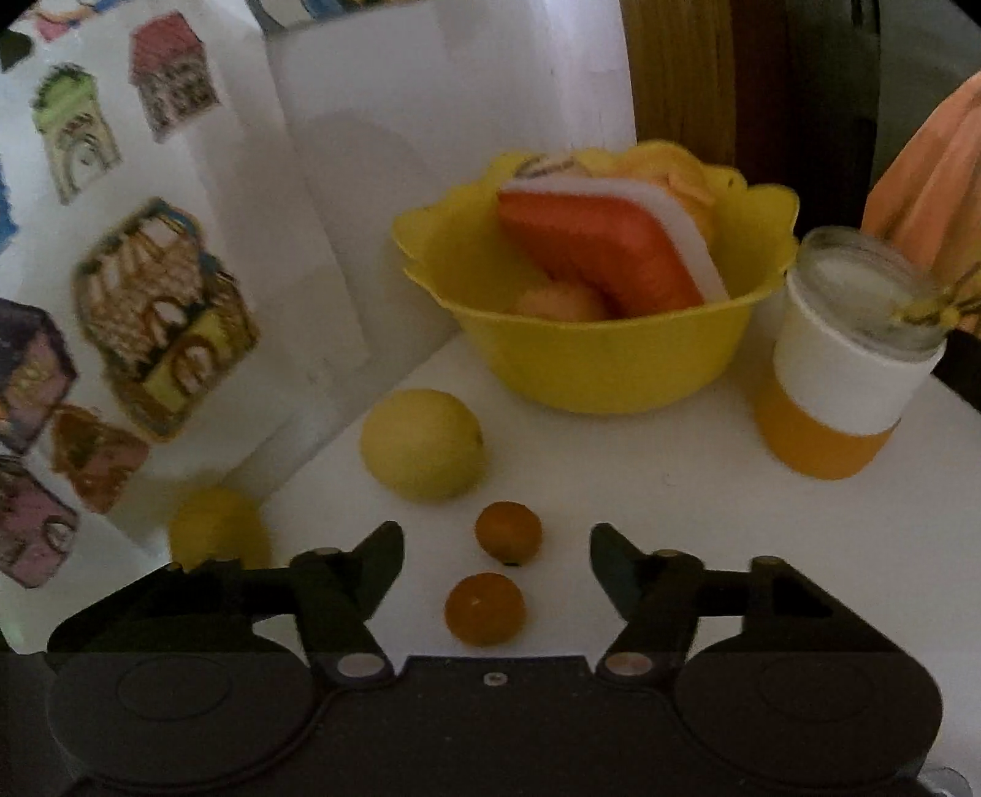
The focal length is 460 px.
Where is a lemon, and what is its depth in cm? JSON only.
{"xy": [420, 438], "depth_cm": 20.8}
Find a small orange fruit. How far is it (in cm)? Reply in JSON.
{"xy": [485, 612], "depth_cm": 17.1}
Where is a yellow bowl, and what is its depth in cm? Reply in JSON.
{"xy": [631, 363], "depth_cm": 18.2}
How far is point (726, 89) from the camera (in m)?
0.21
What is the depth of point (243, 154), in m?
0.17
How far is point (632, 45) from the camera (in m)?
0.22
